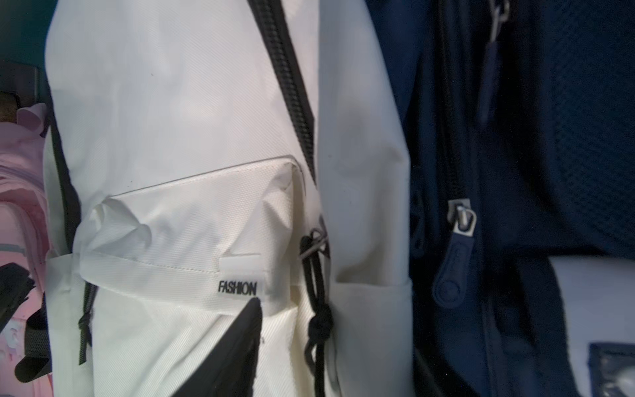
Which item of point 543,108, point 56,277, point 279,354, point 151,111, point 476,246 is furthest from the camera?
point 56,277

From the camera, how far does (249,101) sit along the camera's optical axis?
112 mm

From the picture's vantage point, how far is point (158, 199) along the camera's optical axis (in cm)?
15.0

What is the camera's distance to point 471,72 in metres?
0.08

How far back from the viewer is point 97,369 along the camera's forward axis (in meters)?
0.20

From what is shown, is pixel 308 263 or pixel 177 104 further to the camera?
pixel 177 104

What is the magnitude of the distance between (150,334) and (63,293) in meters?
0.12

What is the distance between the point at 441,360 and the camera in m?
0.07

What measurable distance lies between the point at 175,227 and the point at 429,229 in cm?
14.8

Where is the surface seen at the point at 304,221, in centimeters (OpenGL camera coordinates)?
(-0.6, -1.4, -11.2)

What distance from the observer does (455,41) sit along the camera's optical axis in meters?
0.08

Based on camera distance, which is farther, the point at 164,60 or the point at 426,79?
the point at 164,60

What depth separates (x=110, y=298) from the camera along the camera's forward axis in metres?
0.18

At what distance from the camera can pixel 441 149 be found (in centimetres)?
8.8

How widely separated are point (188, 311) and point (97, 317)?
0.12 m

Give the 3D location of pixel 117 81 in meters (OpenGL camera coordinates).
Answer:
(-0.141, 0.073, -0.157)

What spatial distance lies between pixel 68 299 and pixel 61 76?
0.605ft

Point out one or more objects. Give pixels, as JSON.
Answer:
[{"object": "black zipper", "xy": [292, 103]}]
